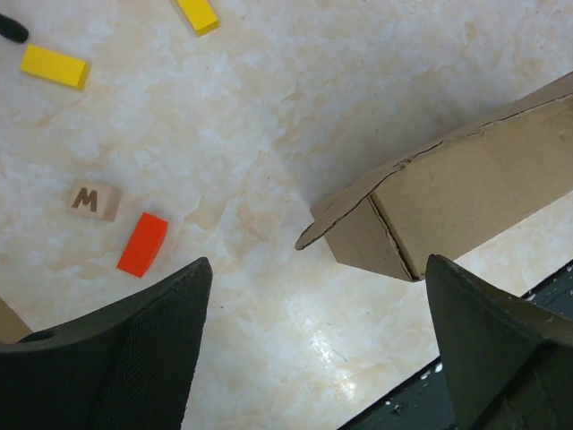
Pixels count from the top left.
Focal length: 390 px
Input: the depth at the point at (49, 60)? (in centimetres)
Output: 36.6 centimetres
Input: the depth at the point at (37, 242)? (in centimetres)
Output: 36.5 centimetres
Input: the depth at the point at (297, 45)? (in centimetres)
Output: 39.7 centimetres
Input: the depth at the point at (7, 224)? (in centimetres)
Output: 36.5 centimetres
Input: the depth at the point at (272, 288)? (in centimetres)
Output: 37.7 centimetres
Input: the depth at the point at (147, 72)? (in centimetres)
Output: 38.4 centimetres
